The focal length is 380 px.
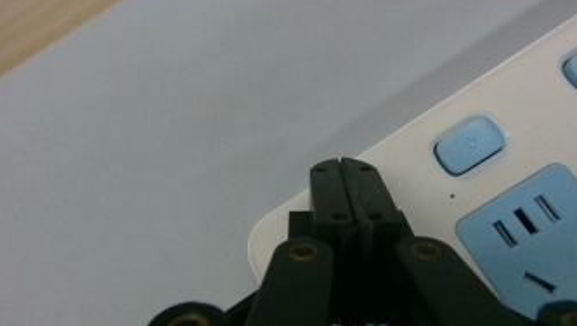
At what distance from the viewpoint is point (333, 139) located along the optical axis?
5.83 inches

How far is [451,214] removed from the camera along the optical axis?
102 millimetres

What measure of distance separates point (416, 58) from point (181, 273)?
0.419 feet

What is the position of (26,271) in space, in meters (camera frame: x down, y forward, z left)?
(0.050, 0.178, 0.119)

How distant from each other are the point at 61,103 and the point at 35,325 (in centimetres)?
10.4

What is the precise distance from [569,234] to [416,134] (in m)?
0.05

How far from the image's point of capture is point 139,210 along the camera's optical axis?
16.7 cm

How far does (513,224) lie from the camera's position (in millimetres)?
96

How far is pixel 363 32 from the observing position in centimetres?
15.4

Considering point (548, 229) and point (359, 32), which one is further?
point (359, 32)

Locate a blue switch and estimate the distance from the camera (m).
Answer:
[470,143], 0.102 m

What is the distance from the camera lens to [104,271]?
16.6 centimetres

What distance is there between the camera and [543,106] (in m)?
0.10

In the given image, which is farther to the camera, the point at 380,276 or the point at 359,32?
the point at 359,32

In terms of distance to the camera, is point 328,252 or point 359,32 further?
point 359,32

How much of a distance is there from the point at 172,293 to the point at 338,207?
0.10 meters

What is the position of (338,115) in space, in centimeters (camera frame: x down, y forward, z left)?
(-1.9, 14.9, -2.0)

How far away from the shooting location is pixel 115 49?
0.19m
